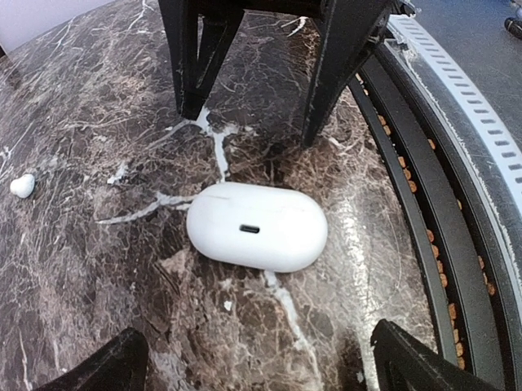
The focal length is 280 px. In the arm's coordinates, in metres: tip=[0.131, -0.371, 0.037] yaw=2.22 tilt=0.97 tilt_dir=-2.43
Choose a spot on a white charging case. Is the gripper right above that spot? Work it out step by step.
White charging case: at (259, 227)
Spot straight below the gripper: (266, 345)
Offset right in the picture: about -0.001 m
Offset up in the picture: about 0.048 m
Picture right, in the arm's axes = (cos(yaw), sin(yaw)) = (cos(2.22), sin(2.22)) = (-0.605, 0.797)
Picture up, in the arm's axes = (-sin(yaw), cos(yaw)) = (-0.797, -0.605)
Move = offset right * picture right + offset up * picture up = -0.001 * (-0.605, 0.797) + 0.048 * (-0.797, -0.605) = (-0.038, -0.030) m
Target = tip + move = (0.131, -0.371) + (-0.038, -0.030) = (0.093, -0.401) m
Distance to move = sqrt((-0.038)^2 + (-0.030)^2) = 0.048 m
Lined up (within 0.02 m)? 0.048 >= 0.02, so no
